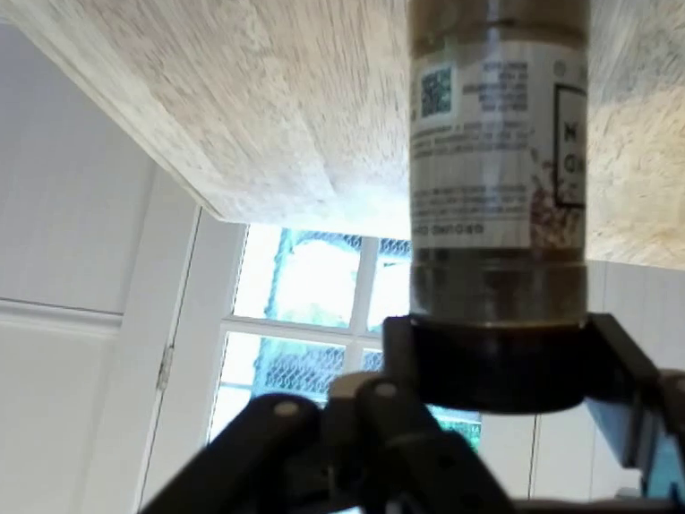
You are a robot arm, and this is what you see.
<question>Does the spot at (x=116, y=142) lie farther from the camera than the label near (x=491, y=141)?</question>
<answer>Yes.</answer>
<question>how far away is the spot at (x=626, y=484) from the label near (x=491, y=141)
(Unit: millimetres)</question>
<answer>1624</answer>
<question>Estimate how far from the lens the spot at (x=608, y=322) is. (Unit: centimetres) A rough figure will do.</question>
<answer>15</answer>
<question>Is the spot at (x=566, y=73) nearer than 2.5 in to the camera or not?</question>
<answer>No.</answer>
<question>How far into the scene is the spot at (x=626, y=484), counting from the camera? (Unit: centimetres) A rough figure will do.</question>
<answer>152</answer>
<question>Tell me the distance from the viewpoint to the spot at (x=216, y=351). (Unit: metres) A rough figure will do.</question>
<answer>1.74</answer>
